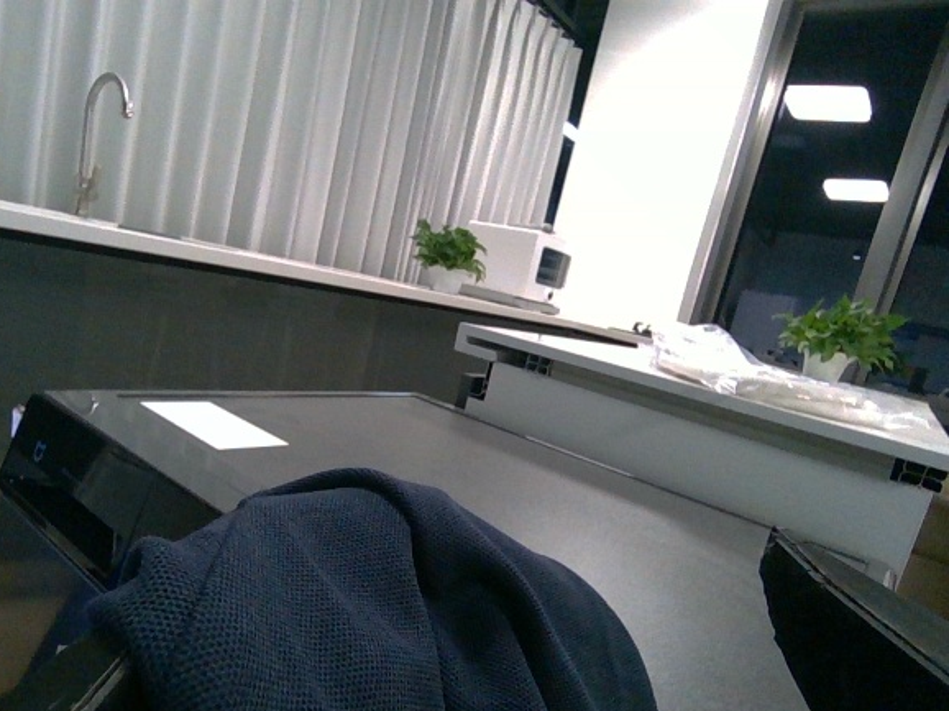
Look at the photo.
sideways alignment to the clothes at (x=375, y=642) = left: 0.015 m
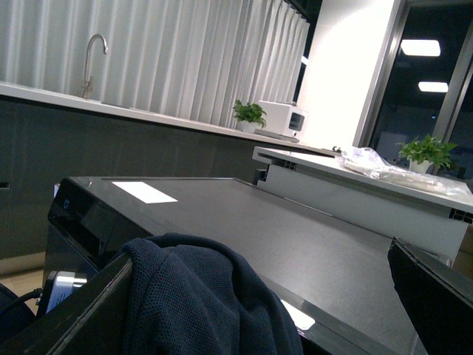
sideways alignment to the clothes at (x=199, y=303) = left: 0.019 m
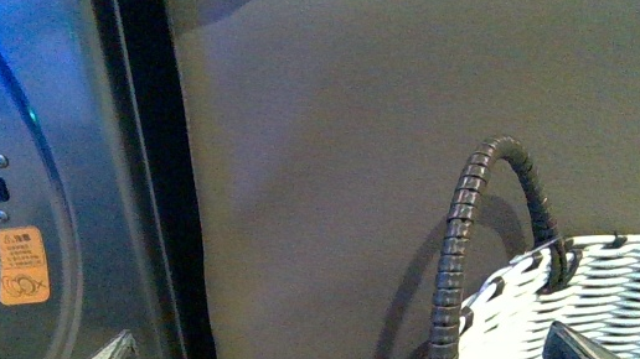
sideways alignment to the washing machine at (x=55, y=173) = left: 0.152 m
